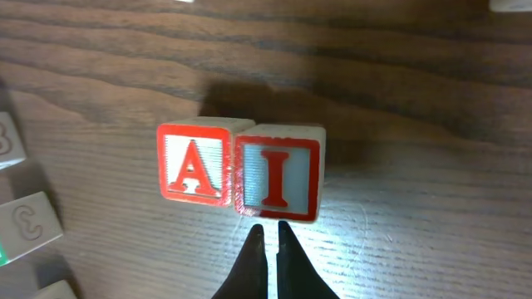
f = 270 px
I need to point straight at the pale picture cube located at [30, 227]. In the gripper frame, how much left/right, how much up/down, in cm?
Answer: Move the gripper 13.1 centimetres left and 3.2 centimetres down.
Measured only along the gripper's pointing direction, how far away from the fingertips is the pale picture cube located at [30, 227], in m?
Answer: Approximately 0.045 metres.
